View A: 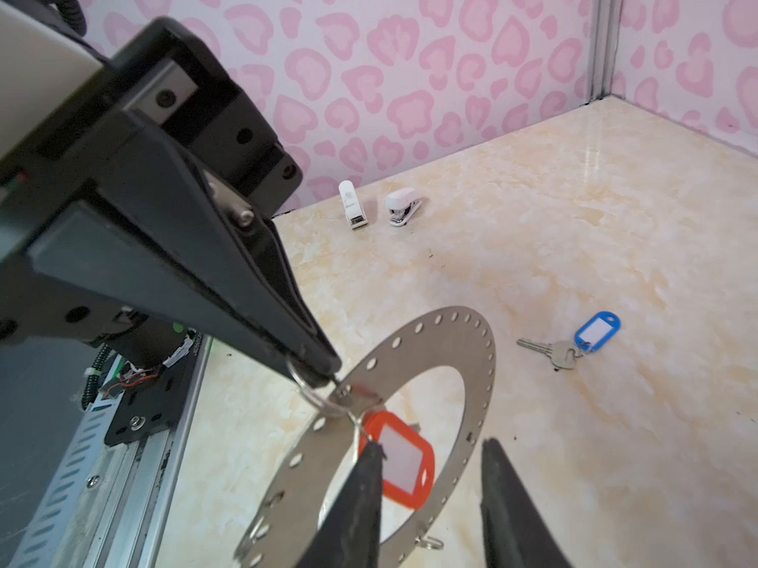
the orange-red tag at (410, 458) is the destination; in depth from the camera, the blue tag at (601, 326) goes closer
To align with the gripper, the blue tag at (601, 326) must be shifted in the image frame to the left.
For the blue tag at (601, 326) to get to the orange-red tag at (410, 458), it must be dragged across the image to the left.
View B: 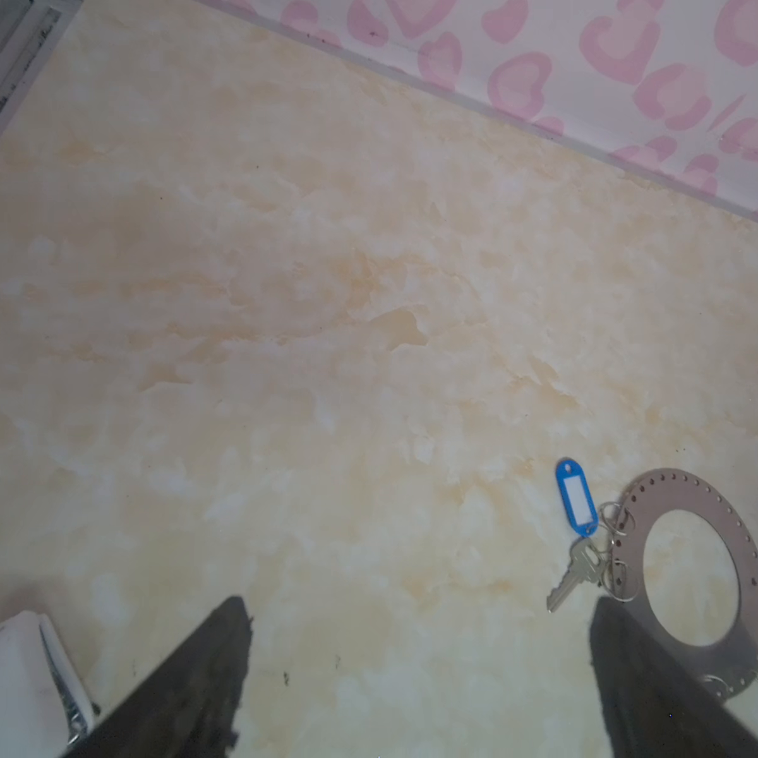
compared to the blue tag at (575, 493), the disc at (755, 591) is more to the right in this shot.
